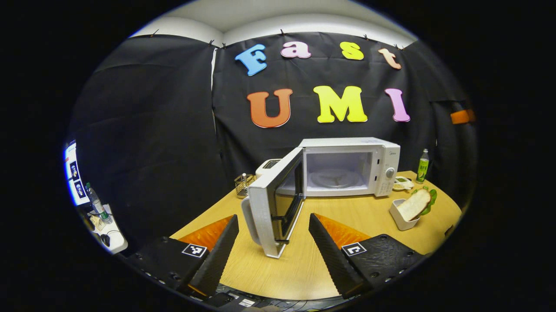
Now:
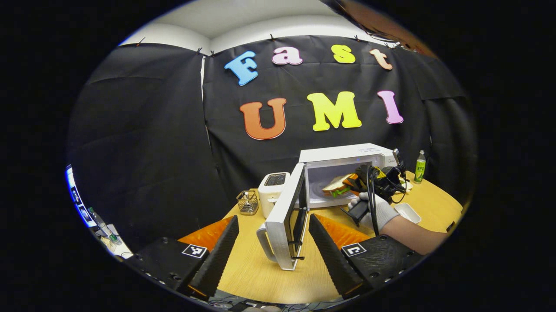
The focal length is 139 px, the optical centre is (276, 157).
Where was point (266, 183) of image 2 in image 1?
[264, 167]
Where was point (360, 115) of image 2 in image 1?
[366, 110]
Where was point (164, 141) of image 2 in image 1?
[171, 124]
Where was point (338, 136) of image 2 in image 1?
[342, 130]
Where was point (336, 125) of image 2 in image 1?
[341, 118]
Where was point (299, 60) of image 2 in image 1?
[308, 54]
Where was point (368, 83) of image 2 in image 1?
[375, 80]
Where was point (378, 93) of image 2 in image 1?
[386, 91]
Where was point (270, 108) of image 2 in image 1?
[276, 98]
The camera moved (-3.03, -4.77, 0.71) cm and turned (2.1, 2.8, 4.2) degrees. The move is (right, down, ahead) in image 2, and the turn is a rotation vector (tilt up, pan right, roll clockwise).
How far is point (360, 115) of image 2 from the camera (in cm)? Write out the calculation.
In image 1: (366, 110)
Lens distortion: too large to triangulate
Estimated depth ≈ 76.0 cm
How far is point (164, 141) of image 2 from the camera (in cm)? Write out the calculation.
In image 1: (171, 124)
Lens distortion: too large to triangulate
Estimated depth ≈ 58.2 cm
